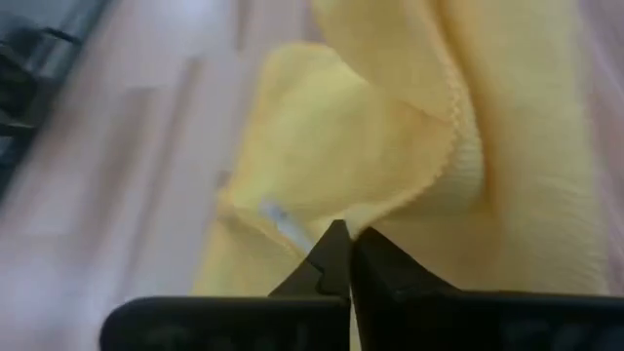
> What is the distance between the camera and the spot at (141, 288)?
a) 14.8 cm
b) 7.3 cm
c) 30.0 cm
a
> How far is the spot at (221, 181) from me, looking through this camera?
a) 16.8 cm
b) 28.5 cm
a
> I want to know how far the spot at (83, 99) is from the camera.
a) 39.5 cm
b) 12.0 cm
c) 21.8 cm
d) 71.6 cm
c
